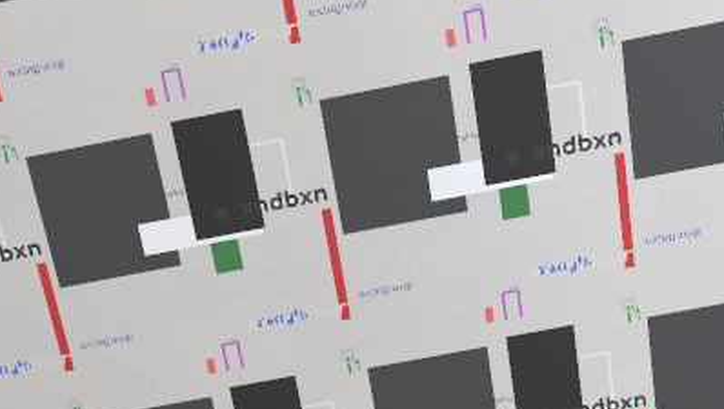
The spot at pixel (73, 20) to the spot at pixel (666, 33), how far (cm)?
10.3
What is the depth value of the spot at pixel (679, 395) (cm)?
23.8
How far from the camera would you say the spot at pixel (291, 273) is (cm)?
22.1
Tell me how far it is between the spot at pixel (321, 115) and the spot at pixel (291, 273). Answer in cm.
3.1
At what distance from the camera does the spot at pixel (619, 375) appear (cm)?
23.5
How far is the spot at pixel (666, 33) from where the picture was taken (cm)?
21.4
